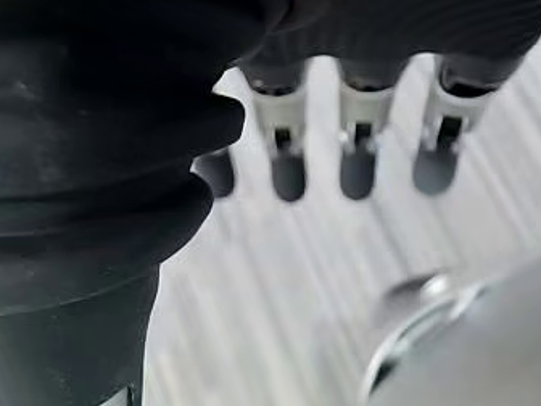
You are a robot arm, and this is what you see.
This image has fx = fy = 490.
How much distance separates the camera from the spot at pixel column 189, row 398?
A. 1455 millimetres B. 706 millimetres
B. 706 millimetres
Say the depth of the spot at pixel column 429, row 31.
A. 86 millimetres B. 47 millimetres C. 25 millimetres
A. 86 millimetres
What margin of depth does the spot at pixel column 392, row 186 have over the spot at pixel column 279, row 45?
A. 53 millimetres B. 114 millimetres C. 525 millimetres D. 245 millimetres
C. 525 millimetres
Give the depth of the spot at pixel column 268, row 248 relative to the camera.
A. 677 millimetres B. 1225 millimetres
A. 677 millimetres
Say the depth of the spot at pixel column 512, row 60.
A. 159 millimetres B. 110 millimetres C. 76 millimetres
B. 110 millimetres
